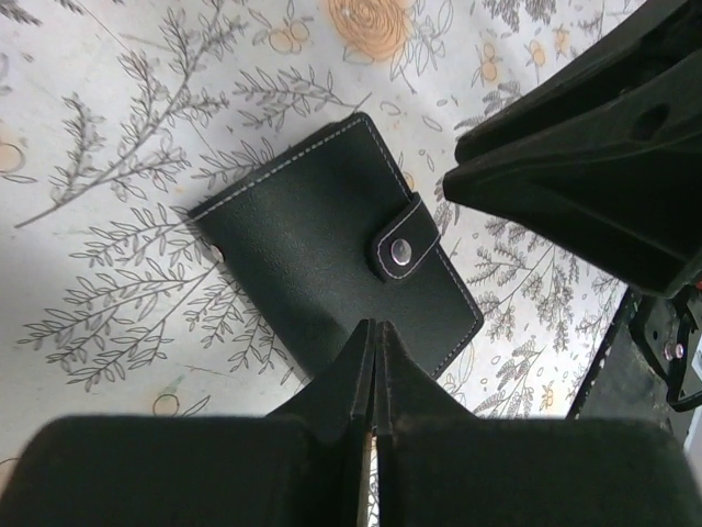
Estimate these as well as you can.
### Checking: how far is the surface at (682, 78) from my camera right now? Answer in meters. Answer in a sentence.
The estimated depth of the surface at (682, 78) from the camera is 0.093m.

### what is distance of the surface at (351, 163) to the camera
Answer in meters. Answer in a sentence.
The distance between the lens and the surface at (351, 163) is 0.176m.

### quick q: the surface at (439, 144) under 0.5m from the cam? Return a boolean.
True

### Estimate the true distance between the surface at (499, 403) and the surface at (439, 144). Answer in meters. Answer in a sentence.
Measured in 3D, the distance from the surface at (499, 403) to the surface at (439, 144) is 0.133m.

### Give me the range from the camera to the surface at (59, 335). Answer in meters. Answer in a sentence.
From the viewpoint of this photo, the surface at (59, 335) is 0.144m away.

### Estimate how far from the lens the surface at (523, 27) is. Answer in meters. Answer in a sentence.
The surface at (523, 27) sits 0.266m from the camera.

### depth of the surface at (625, 361)
Answer in meters. Answer in a sentence.
The distance between the lens and the surface at (625, 361) is 0.293m.

### How far away does the surface at (499, 403) sit from the point where this was shot? Answer in meters. Answer in a sentence.
Along the camera's viewing axis, the surface at (499, 403) is 0.234m out.

